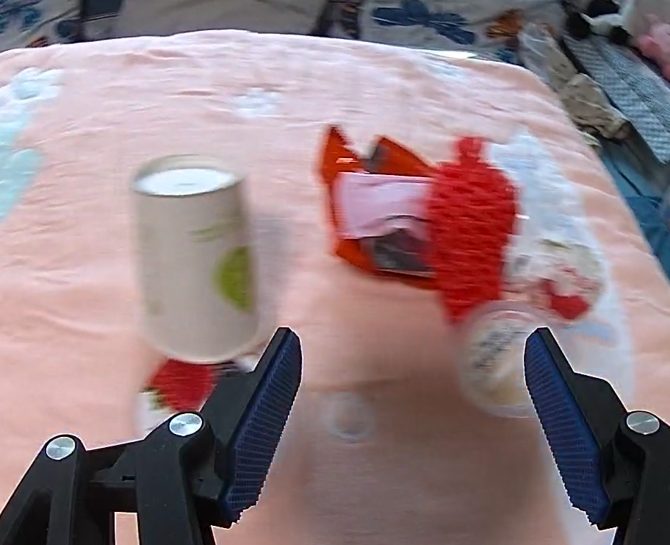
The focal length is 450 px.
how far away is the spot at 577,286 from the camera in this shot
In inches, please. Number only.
9.5
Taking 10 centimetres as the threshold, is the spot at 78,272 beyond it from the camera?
Yes
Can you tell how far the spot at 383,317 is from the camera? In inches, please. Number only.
10.4
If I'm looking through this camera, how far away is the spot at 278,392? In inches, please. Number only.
4.1
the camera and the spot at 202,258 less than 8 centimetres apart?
No
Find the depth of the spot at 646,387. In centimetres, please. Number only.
24.6
